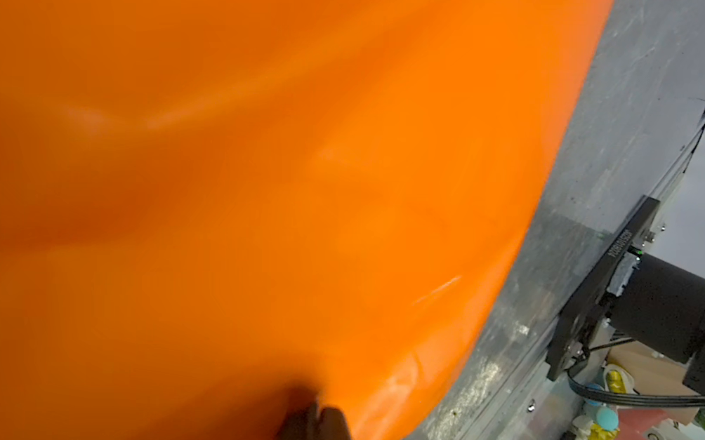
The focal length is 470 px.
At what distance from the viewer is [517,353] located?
27.5 centimetres

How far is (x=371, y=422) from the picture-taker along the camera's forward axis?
13.5cm

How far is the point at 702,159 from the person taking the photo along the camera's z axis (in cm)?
63.6

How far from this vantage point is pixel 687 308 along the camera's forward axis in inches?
14.72

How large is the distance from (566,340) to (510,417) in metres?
0.063

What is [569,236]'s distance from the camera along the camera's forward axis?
254 mm

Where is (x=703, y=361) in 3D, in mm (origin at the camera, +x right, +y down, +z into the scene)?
(238, 88, 366)

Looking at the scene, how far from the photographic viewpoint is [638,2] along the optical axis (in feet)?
0.577

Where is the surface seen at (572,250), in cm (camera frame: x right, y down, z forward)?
(11.8, 1.4, 27.7)

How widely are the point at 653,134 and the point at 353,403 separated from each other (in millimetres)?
300

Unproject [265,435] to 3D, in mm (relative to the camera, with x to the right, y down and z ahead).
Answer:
(-18, 41, 100)

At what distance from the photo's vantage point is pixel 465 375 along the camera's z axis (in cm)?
20.7

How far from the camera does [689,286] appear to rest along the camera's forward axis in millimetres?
378

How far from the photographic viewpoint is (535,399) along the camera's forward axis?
15.09 inches
